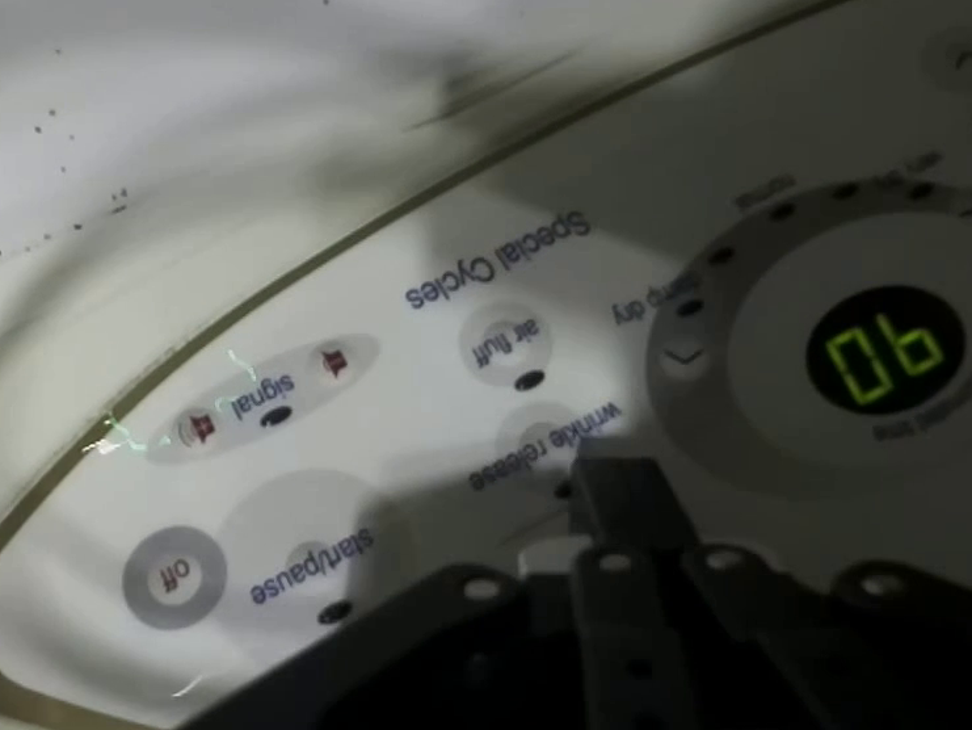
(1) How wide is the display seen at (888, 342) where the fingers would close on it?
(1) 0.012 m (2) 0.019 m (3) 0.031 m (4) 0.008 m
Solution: 3
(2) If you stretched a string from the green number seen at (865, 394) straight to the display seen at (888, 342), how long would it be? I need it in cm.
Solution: 1.3 cm
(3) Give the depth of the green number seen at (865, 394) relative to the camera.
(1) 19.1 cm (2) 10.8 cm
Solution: 1
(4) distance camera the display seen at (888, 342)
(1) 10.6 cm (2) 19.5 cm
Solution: 2
